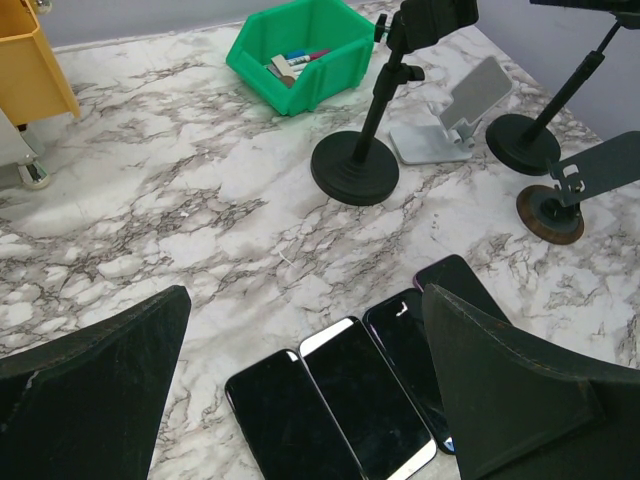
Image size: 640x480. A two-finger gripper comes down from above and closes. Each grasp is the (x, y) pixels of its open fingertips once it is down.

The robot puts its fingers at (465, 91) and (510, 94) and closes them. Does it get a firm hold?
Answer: Yes

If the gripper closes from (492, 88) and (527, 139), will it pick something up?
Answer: No

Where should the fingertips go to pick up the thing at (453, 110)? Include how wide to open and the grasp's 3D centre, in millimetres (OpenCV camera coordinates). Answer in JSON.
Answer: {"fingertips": [[470, 67], [503, 114]], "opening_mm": 87, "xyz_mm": [200, -190, 477]}

